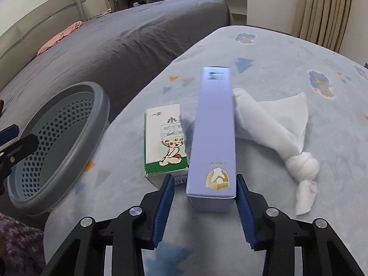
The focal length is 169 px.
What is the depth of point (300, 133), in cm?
14.2
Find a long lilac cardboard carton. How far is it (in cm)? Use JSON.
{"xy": [215, 129], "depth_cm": 12.9}
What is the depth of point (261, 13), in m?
1.353
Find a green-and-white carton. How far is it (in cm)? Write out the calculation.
Pixel: (164, 143)
Edges: (144, 149), (184, 143)
Apparent span = √((184 − 144)² + (149 − 143)²) = 40 px
True span ≈ 3.6 cm
Distance from the camera = focal length × true span ÷ apparent span = 169 × 3.6 ÷ 40 = 15.2 cm
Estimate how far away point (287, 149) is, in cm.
13.3
